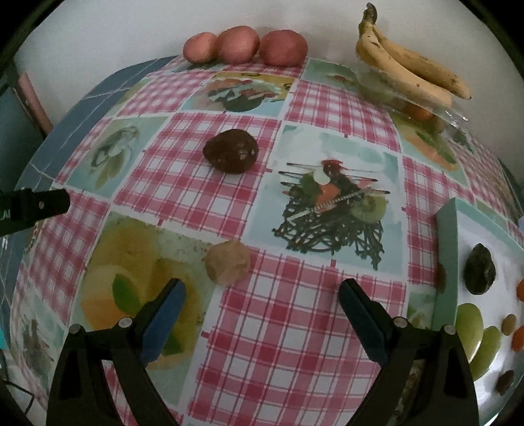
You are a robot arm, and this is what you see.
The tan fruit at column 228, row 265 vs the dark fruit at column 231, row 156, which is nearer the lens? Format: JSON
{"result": "tan fruit"}
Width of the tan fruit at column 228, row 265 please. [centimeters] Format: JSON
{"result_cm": 2.6}
